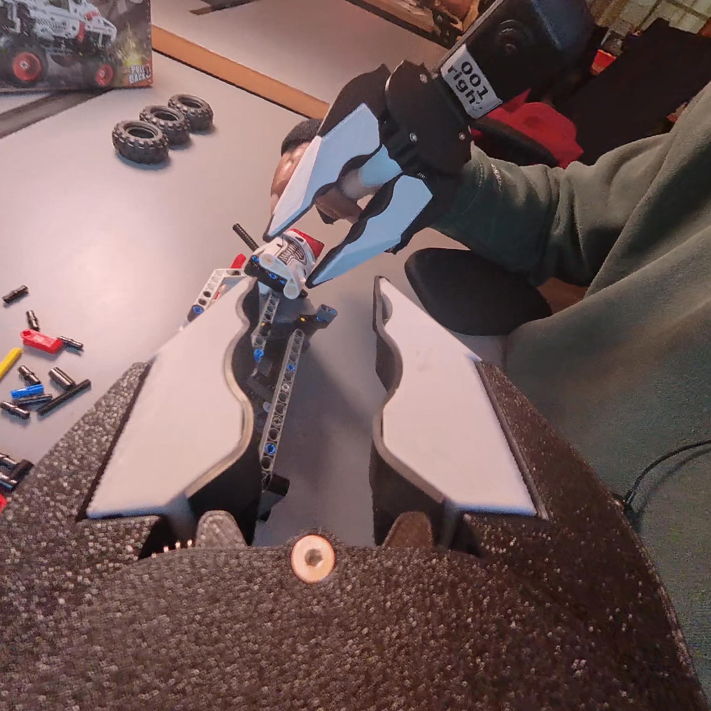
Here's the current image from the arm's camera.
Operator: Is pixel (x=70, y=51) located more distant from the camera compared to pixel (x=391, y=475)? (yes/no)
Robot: Yes
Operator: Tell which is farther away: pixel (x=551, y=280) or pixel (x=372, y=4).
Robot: pixel (x=372, y=4)
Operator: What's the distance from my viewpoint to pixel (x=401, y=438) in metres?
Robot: 0.078
